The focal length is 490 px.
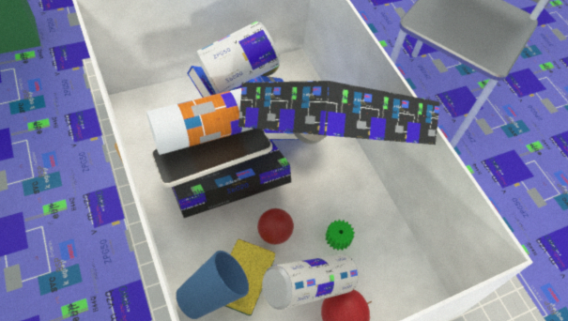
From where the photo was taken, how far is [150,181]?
2.713 ft

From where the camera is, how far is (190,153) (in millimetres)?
696

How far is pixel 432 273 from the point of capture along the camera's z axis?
77.5 centimetres

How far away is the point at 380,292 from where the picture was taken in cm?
75.3

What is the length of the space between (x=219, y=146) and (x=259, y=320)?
0.259 m

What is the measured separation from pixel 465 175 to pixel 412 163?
0.123m

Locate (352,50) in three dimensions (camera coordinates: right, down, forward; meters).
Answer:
(0.115, -0.185, 0.818)

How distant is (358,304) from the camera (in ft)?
2.195

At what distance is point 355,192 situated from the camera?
0.845 m

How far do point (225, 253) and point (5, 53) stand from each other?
6.353 feet

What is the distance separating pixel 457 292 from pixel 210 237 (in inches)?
15.34

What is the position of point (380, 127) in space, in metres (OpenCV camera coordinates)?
(0.115, -0.040, 0.578)

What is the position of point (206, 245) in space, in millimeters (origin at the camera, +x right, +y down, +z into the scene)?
(-121, 133, 773)

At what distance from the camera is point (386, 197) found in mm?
845

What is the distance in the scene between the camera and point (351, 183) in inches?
33.66

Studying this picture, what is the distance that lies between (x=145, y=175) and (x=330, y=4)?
1.403 ft

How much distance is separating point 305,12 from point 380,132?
1.464ft

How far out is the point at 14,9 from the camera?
6.619 ft
